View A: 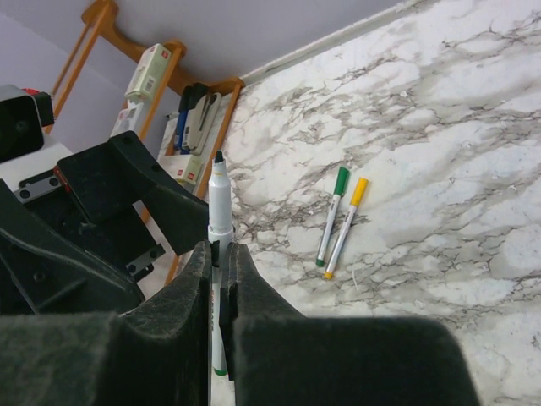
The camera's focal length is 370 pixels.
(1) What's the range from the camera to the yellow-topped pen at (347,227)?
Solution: 19.1 inches
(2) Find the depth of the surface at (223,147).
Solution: 28.7 inches
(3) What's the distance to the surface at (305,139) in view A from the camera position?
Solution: 23.5 inches
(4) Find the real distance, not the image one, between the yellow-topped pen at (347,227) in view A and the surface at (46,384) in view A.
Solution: 18.6 inches
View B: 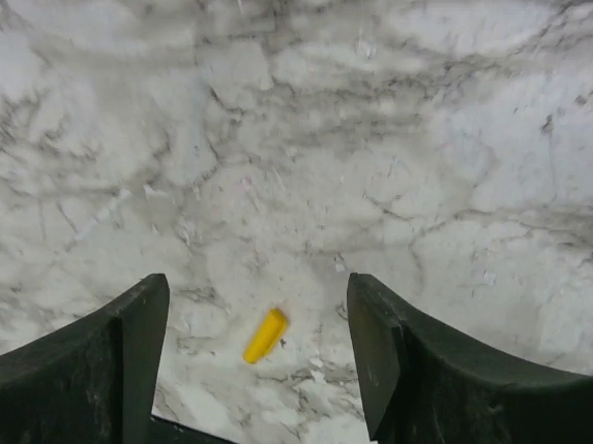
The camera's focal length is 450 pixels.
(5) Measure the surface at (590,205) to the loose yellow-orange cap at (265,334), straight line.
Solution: 7.7 inches
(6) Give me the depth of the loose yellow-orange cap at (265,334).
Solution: 11.3 inches
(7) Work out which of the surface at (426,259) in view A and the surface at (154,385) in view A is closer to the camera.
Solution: the surface at (154,385) in view A
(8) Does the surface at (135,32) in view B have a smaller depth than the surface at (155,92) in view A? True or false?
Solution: true
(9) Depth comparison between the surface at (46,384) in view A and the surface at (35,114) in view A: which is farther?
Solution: the surface at (35,114) in view A
